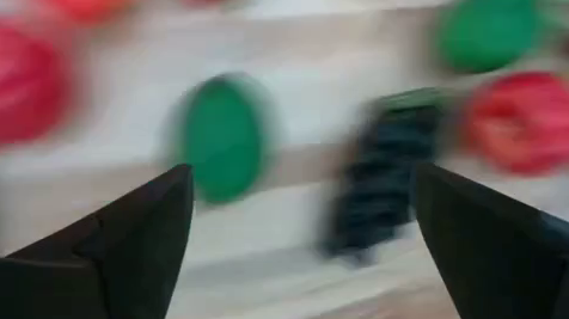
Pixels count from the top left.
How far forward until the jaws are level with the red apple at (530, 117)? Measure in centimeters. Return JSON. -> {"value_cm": 15.9}
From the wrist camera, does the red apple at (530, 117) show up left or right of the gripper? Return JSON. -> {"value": "right"}
